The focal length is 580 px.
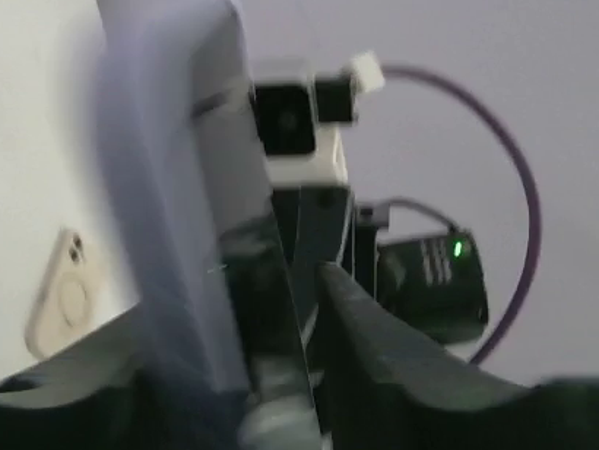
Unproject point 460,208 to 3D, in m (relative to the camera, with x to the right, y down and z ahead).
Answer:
(0.223, -0.024, 0.809)

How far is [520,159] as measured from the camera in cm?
78.1

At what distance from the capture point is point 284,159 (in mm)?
271

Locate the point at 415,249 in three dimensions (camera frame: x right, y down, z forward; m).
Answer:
(0.062, 0.013, 0.314)

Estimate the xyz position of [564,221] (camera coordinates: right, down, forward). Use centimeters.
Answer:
(35.4, -0.6, 78.6)

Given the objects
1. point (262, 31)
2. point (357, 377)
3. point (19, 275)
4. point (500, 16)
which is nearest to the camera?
point (357, 377)

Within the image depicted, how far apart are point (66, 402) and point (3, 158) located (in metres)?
0.546

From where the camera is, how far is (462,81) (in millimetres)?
781

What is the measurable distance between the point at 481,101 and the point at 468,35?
0.089 metres

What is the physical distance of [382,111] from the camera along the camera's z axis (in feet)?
2.649

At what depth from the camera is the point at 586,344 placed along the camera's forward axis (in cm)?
80.9

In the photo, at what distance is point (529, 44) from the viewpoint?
0.758 m

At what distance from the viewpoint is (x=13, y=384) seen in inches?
2.81

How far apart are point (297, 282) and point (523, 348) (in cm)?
70.0

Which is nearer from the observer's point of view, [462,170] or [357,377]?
[357,377]

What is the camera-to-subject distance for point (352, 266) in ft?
0.835

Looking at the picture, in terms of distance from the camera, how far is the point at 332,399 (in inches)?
4.66

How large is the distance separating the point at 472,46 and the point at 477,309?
0.563 meters

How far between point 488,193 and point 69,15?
60.6 cm

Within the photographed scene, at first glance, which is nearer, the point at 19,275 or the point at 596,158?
the point at 19,275

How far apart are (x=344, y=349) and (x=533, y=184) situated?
2.474 ft

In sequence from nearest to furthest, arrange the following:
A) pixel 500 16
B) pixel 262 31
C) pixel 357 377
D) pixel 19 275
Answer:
pixel 357 377
pixel 19 275
pixel 500 16
pixel 262 31
